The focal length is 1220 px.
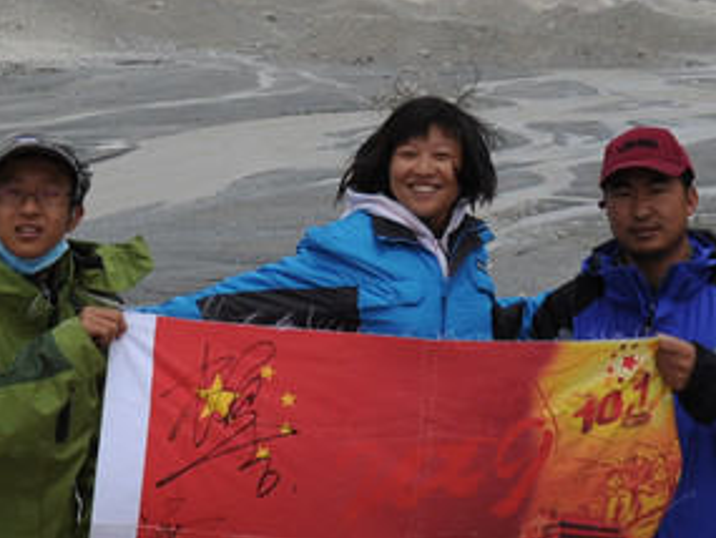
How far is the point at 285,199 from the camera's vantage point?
2364 centimetres

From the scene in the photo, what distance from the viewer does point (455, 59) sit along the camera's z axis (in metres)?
59.4

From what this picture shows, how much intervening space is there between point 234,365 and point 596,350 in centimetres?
96

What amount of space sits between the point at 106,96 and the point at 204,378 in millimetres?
37878

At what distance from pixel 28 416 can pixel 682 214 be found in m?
1.72

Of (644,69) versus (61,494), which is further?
(644,69)

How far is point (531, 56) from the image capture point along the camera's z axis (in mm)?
62209

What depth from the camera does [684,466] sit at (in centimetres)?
328

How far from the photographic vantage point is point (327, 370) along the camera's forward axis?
3285 millimetres

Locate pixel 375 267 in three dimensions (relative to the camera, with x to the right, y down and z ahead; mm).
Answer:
(45, -7, 3289)

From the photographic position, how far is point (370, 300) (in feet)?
10.8

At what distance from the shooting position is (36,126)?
3306 centimetres

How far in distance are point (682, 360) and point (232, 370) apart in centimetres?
115

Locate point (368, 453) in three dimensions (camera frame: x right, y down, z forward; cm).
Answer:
(2, 49, 333)

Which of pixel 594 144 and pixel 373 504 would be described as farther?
pixel 594 144

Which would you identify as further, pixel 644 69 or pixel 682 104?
pixel 644 69

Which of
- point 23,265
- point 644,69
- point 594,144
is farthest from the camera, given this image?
point 644,69

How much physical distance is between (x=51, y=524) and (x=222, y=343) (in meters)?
0.62

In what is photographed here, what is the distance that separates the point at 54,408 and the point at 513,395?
121cm

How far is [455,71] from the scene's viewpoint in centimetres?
5619

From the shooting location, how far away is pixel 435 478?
336 cm

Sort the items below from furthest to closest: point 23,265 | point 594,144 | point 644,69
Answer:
point 644,69 > point 594,144 > point 23,265

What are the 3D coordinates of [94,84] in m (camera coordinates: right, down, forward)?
(-9.41, -6.56, 42.44)
